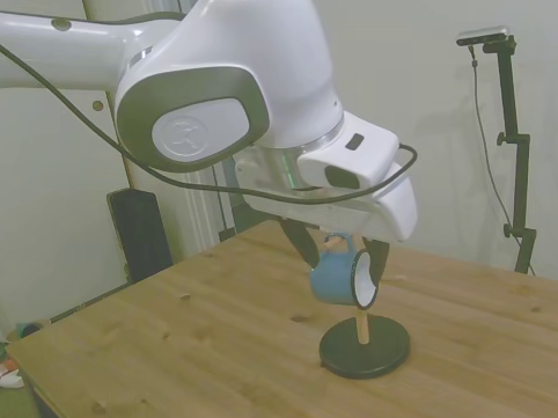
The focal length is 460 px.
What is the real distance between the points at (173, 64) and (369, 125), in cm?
17.9
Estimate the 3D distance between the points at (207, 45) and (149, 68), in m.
0.045
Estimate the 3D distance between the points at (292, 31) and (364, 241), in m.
0.236
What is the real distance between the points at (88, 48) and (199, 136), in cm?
15.1
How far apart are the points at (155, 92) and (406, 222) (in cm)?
24.5
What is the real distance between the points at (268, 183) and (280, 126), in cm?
12.2
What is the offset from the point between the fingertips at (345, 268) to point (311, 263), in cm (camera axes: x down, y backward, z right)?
-0.4, -0.8, -4.1
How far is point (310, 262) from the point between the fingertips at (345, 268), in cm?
4.4
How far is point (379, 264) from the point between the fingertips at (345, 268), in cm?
6.2
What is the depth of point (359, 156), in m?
0.393
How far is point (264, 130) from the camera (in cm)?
36.4
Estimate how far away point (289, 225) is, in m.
0.530
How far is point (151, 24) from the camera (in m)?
0.413
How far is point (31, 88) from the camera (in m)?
0.396
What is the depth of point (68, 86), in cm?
40.7
